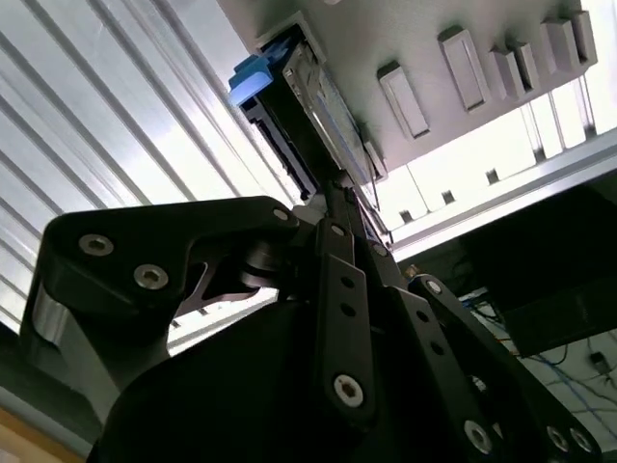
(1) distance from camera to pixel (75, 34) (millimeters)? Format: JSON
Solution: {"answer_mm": 275}
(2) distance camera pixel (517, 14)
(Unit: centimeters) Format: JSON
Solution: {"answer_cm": 25.2}
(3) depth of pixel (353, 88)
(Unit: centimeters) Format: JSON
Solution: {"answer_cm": 28.0}
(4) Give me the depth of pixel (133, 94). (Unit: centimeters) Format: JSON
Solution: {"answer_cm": 29.6}
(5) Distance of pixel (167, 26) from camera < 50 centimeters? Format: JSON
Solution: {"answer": true}
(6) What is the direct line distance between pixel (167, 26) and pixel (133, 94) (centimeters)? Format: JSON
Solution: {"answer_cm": 5.9}
